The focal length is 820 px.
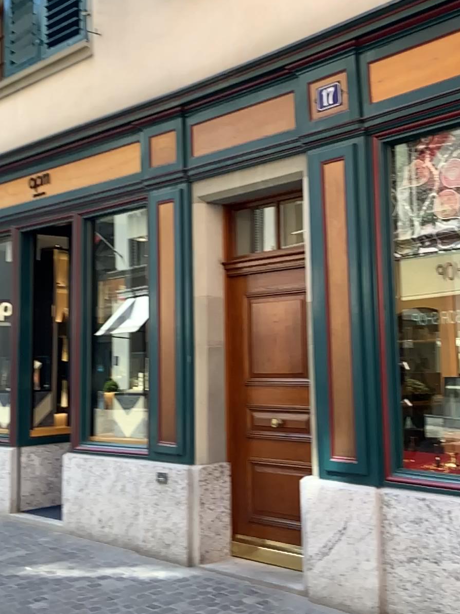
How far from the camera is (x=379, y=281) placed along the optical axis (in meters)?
4.91

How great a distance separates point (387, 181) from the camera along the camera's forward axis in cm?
492

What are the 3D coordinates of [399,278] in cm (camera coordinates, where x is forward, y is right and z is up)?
(493, 102, 17)

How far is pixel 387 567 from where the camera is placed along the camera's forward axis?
4.72 meters

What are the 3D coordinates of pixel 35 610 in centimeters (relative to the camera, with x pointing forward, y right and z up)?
(498, -112, -176)

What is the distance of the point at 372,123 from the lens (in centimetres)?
487

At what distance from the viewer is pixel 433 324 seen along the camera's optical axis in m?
4.87

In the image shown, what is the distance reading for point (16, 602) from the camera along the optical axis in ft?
16.8

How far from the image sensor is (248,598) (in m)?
5.11

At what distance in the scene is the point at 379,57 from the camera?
4791 mm

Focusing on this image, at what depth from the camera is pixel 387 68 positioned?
4.76 m
